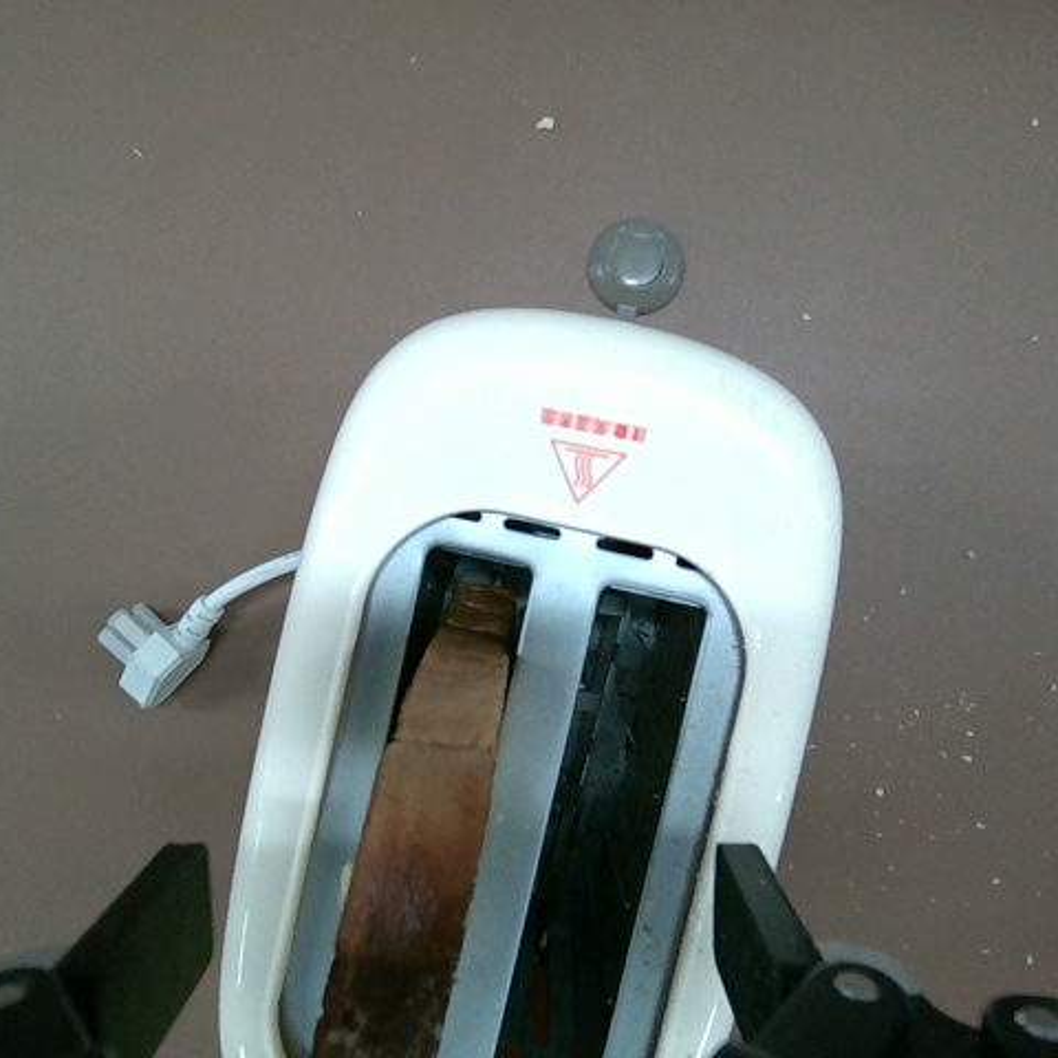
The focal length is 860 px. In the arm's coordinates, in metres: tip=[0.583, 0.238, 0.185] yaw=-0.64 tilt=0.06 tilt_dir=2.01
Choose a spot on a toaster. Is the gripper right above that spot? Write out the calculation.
Toaster: at (534, 728)
Going straight down, the gripper lands at: (464, 861)
Error right in the picture: about 0.013 m
Error up in the picture: about 0.015 m
Picture right, in the arm's axes = (cos(yaw), sin(yaw)) = (cos(-0.64), sin(-0.64)) = (0.802, -0.597)
Picture up, in the arm's axes = (-sin(yaw), cos(yaw)) = (0.597, 0.802)
Move = error right * picture right + error up * picture up = 0.013 * (0.802, -0.597) + 0.015 * (0.597, 0.802) = (0.019, 0.004) m
New position = tip + move = (0.583, 0.238) + (0.019, 0.004) = (0.602, 0.242) m
Length of the move = sqrt(0.019^2 + 0.004^2) = 0.019 m
Lined up (within 0.02 m)? 0.019 < 0.02, so yes
